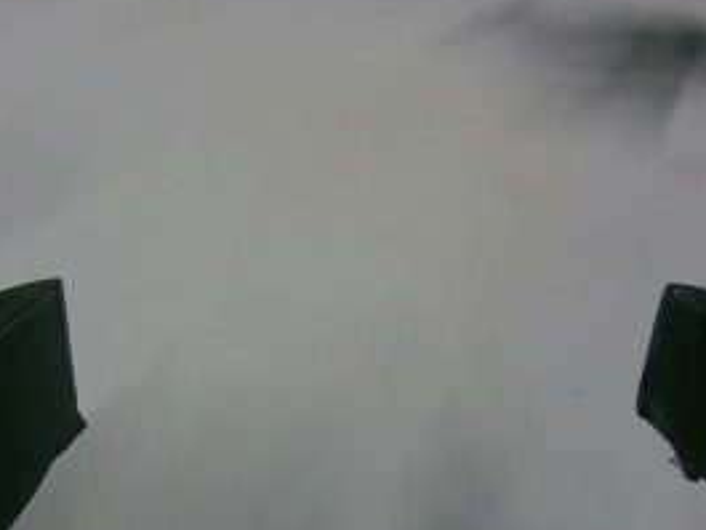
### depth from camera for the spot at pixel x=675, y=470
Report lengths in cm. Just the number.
17.1

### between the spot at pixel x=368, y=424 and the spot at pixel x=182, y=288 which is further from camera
spot at pixel x=182, y=288

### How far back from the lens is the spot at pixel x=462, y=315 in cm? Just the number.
20.5

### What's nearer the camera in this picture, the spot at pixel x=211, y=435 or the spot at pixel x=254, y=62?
spot at pixel x=211, y=435

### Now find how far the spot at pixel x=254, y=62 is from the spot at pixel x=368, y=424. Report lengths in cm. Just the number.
23.3

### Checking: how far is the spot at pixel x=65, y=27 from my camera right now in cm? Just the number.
33.8

